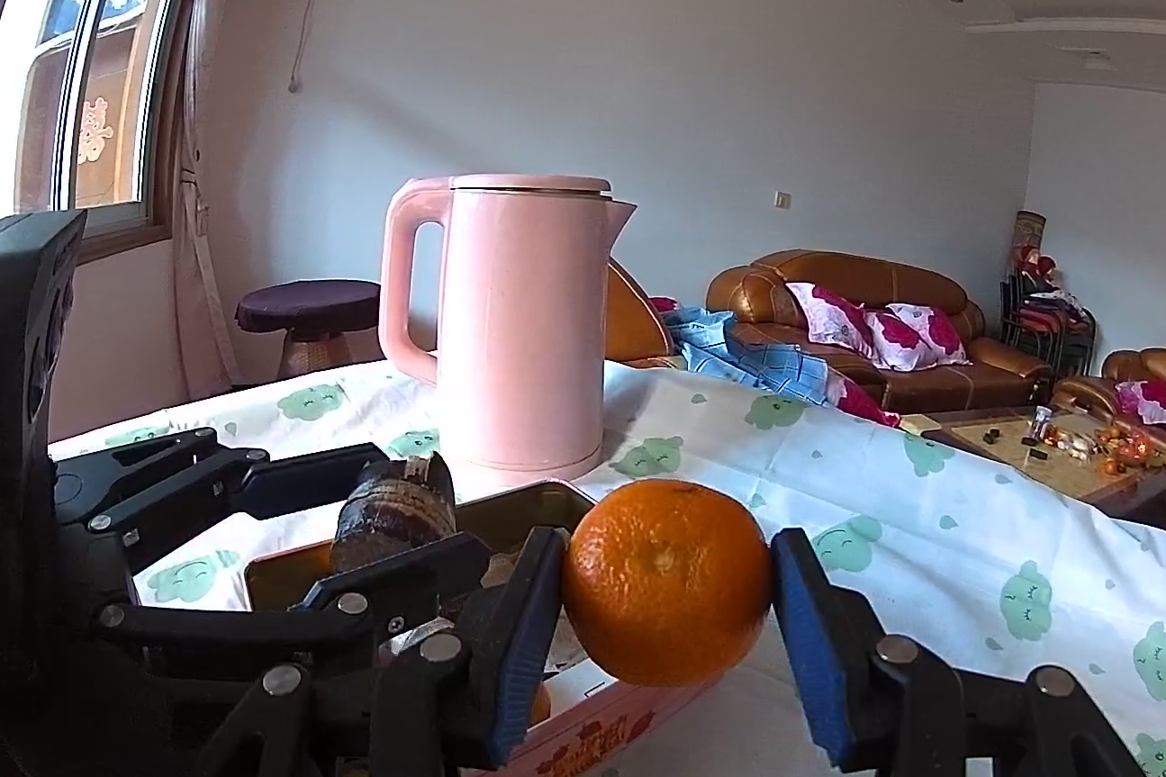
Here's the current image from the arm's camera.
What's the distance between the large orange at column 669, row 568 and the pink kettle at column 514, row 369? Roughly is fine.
about 30 centimeters
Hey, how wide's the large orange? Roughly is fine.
about 4 centimeters
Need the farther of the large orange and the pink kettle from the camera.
the pink kettle
